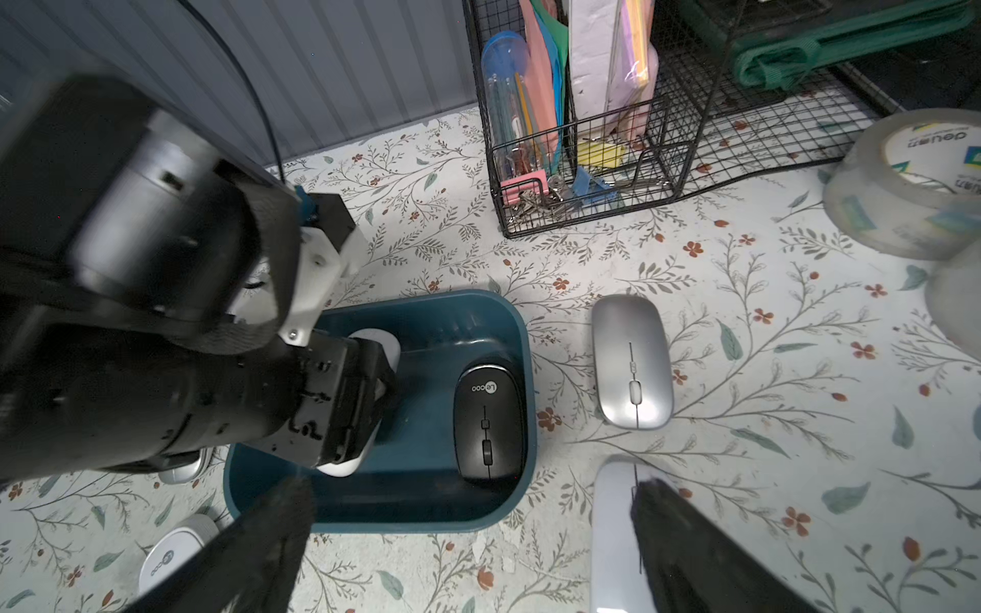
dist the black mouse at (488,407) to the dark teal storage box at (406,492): 98 millimeters.
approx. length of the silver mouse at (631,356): 105 millimeters.
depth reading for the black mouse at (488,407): 273 millimeters.
